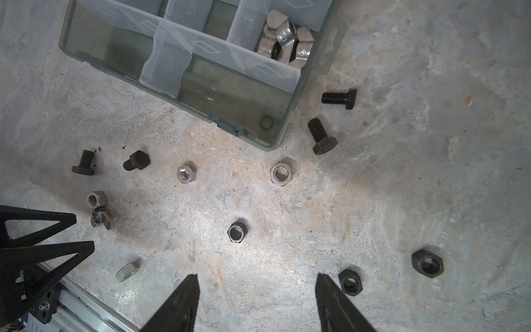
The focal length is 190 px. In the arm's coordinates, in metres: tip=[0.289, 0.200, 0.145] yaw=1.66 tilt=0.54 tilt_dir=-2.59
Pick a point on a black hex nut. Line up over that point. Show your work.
Black hex nut: at (426, 262)
Going straight down, the gripper lands at: (282, 224)
Offset right in the picture ≈ 0.142 m
Offset up in the picture ≈ -0.026 m
Picture right, in the arm's axes = (cos(yaw), sin(yaw)) = (cos(1.66), sin(1.66)) = (-0.089, 0.996)
Picture up, in the arm's axes = (-sin(yaw), cos(yaw)) = (-0.996, -0.089)
Move = offset right × picture right + offset up × picture up = 0.142 × (-0.089, 0.996) + (-0.026) × (-0.996, -0.089) = (0.013, 0.144) m
Target = tip + move = (0.289, 0.200) + (0.013, 0.144) = (0.302, 0.344) m
Distance to move = √(0.013² + 0.144²) = 0.145 m
Already lined up (within 0.02 m)? 0.145 ≥ 0.02, so no
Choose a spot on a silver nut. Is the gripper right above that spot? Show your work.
Silver nut: at (96, 199)
Going straight down, the gripper lands at: (282, 224)
Offset right in the picture ≈ -0.273 m
Offset up in the picture ≈ 0.025 m
Picture right, in the arm's axes = (cos(yaw), sin(yaw)) = (cos(1.66), sin(1.66)) = (-0.089, 0.996)
Picture up, in the arm's axes = (-sin(yaw), cos(yaw)) = (-0.996, -0.089)
Move = offset right × picture right + offset up × picture up = -0.273 × (-0.089, 0.996) + 0.025 × (-0.996, -0.089) = (-0.001, -0.274) m
Target = tip + move = (0.289, 0.200) + (-0.001, -0.274) = (0.288, -0.074) m
Distance to move = √((-0.001)² + (-0.274)²) = 0.274 m
Lined up (within 0.02 m)? 0.274 ≥ 0.02, so no
